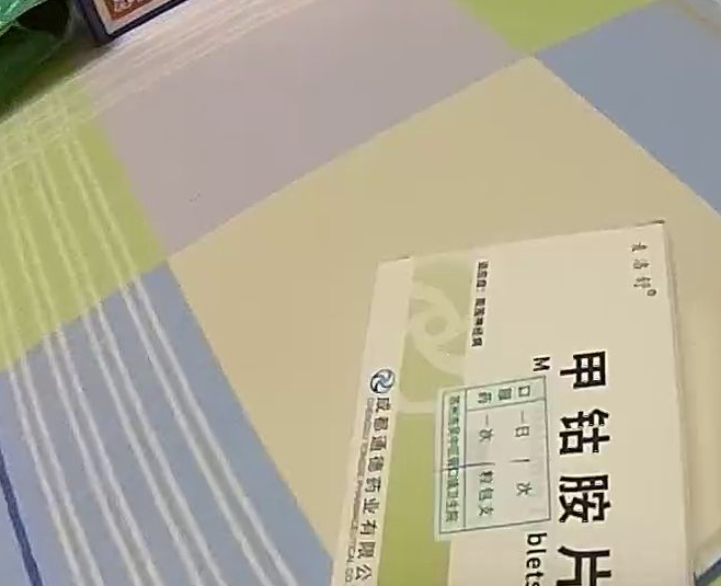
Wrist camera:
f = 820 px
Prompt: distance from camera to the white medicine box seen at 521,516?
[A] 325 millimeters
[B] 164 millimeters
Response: [B] 164 millimeters

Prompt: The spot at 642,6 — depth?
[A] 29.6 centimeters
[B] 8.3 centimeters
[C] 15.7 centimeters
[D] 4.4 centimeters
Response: [A] 29.6 centimeters

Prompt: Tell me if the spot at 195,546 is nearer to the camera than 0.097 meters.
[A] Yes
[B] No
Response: [B] No

